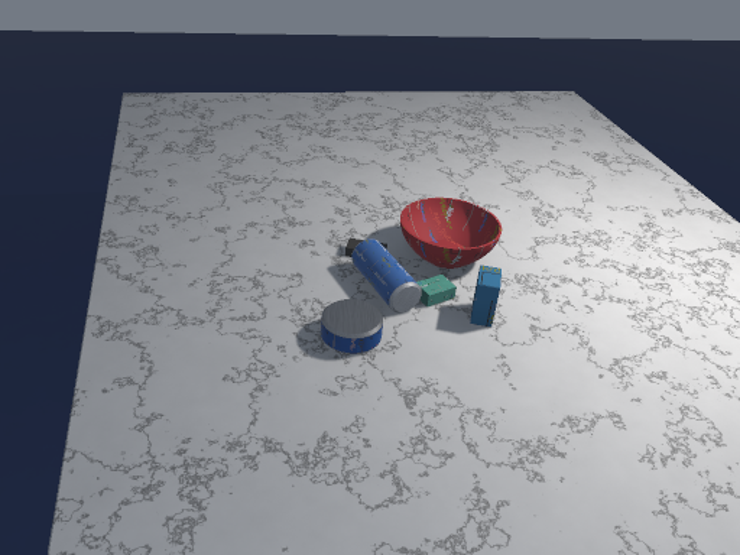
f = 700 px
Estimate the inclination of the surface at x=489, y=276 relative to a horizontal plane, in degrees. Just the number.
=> 0
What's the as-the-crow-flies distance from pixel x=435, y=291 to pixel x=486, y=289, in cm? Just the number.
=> 8.8
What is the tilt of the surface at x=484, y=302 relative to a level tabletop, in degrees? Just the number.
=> 90
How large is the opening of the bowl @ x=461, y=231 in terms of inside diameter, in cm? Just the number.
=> 15.7
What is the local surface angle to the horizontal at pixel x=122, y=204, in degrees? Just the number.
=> 0
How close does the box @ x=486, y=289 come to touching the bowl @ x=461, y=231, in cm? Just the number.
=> 5.0
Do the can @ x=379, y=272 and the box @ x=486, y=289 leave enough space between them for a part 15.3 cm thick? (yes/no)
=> no
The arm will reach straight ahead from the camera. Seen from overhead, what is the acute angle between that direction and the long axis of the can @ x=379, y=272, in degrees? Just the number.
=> 30
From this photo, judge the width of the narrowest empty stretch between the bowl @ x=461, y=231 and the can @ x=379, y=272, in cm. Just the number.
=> 3.9
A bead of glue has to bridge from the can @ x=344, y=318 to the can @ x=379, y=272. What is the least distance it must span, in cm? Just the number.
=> 2.9
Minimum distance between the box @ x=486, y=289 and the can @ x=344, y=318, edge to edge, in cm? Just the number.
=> 13.5
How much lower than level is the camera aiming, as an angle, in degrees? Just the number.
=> 34
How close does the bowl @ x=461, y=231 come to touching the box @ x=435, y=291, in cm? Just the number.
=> 2.2
